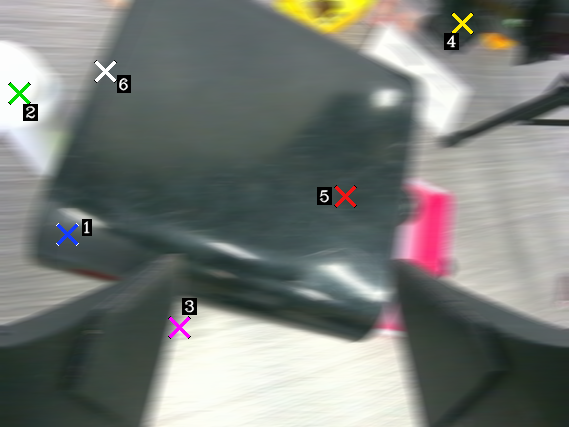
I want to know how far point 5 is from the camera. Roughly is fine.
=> Approximately 22cm.
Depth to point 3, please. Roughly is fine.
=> 35cm.
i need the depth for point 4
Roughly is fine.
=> I'd estimate 44cm.
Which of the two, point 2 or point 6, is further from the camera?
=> Point 2, by depth.
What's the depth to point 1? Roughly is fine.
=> The camera is 17cm from point 1.
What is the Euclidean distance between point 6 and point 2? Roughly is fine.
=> It's about 7cm.
